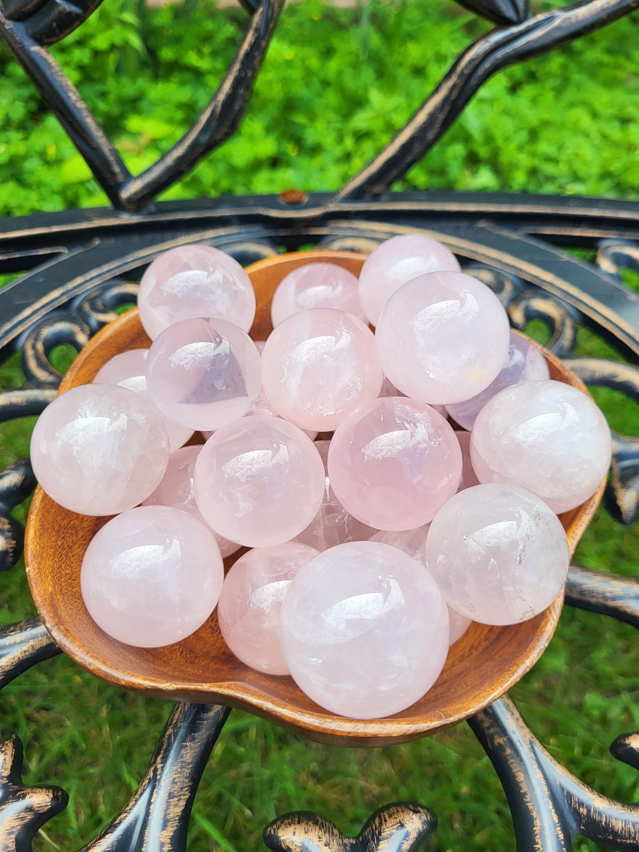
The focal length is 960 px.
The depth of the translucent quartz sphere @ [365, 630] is 13.0 inches.
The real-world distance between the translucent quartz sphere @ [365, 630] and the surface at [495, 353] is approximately 5.0 inches.
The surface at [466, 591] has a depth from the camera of 13.8 inches.
